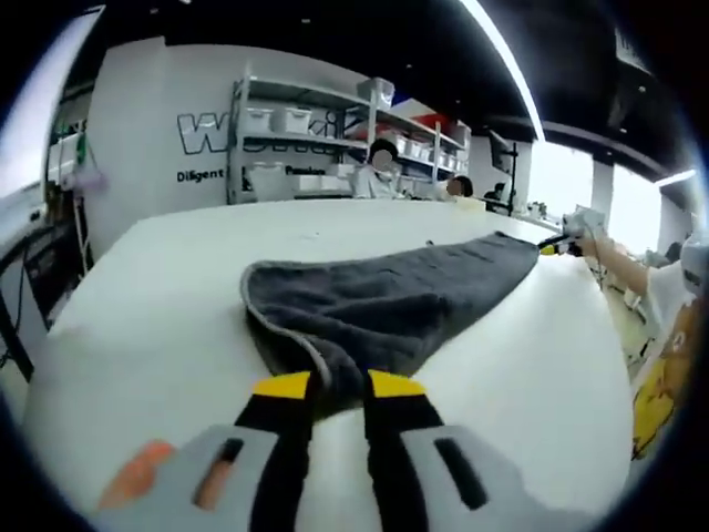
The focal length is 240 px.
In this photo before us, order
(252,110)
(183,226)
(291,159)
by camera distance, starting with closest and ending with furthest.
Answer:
(183,226) < (252,110) < (291,159)

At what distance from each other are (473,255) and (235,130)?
2566mm

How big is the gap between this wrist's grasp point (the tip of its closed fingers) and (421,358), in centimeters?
7.3

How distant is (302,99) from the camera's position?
2.27 m

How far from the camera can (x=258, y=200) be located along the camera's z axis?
4.345ft

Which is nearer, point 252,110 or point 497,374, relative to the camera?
point 497,374

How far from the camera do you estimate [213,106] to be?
178.7cm

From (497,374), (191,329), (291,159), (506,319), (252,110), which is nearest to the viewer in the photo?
(497,374)

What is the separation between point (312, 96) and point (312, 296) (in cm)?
287.3

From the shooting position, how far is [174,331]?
0.17 metres

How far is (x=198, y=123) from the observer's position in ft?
5.79

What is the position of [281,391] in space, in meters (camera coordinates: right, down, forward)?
(-0.029, 0.054, 0.088)

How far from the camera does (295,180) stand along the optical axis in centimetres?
237.0

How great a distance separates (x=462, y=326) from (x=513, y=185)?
7.991 ft

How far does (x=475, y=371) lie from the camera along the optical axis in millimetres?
160

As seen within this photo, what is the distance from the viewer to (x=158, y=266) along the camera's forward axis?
11.83 inches

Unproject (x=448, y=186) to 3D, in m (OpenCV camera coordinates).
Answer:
(1.223, -1.005, 2.621)

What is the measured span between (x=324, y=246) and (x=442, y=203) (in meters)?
1.51

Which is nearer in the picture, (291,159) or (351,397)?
(351,397)

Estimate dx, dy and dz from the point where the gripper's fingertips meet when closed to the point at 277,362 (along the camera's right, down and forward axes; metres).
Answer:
(-0.047, 0.015, 0.021)

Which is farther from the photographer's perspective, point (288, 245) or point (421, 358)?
point (288, 245)

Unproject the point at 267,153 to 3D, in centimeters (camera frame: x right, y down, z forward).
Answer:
(-100.1, -137.5, 246.7)

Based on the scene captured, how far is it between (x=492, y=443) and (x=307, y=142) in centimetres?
314.4

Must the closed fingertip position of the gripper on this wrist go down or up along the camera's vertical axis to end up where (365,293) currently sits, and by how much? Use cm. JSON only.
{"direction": "up", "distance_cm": 2.6}

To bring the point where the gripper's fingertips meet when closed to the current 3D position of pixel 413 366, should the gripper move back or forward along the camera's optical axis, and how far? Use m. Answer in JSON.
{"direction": "forward", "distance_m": 0.029}

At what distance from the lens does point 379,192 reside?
78.10 inches

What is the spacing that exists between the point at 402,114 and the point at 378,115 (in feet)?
4.88
